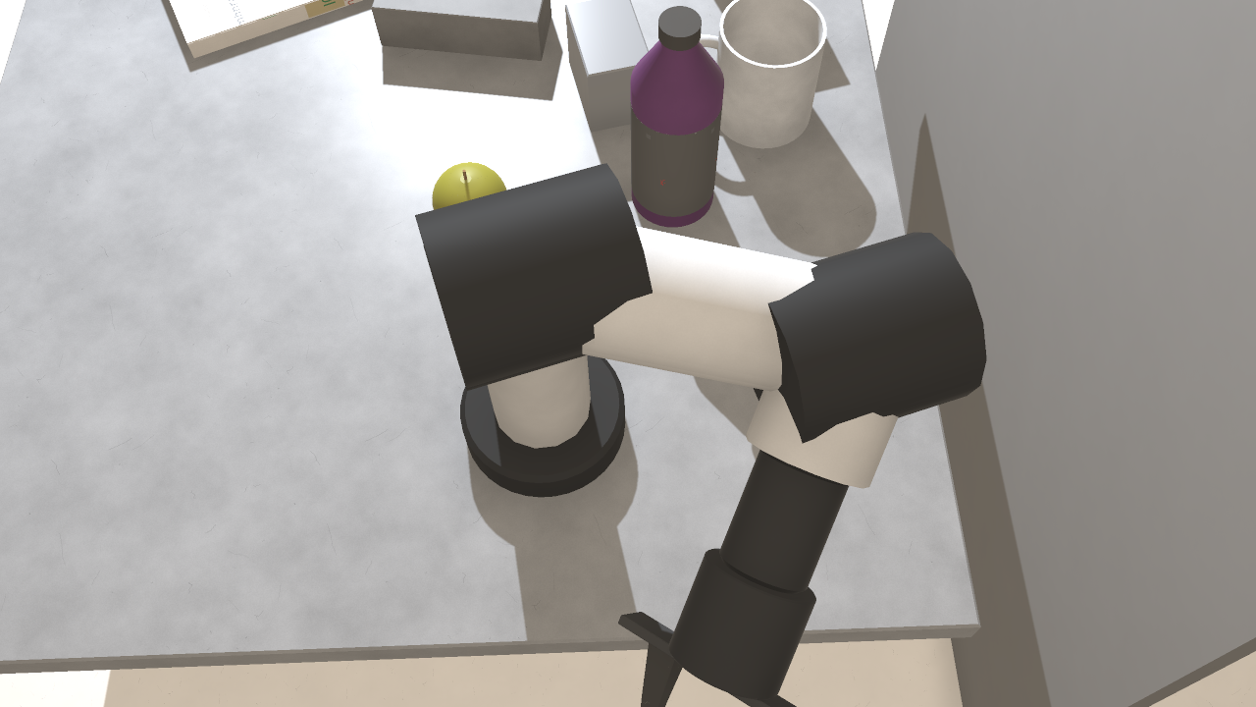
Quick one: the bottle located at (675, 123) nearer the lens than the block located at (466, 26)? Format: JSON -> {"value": true}
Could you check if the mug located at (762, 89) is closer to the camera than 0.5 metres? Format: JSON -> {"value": false}
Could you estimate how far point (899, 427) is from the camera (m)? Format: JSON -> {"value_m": 0.845}
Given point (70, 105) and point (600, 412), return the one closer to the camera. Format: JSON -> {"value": "point (600, 412)"}
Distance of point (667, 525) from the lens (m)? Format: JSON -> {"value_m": 0.809}
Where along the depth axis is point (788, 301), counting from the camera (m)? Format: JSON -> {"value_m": 0.555}
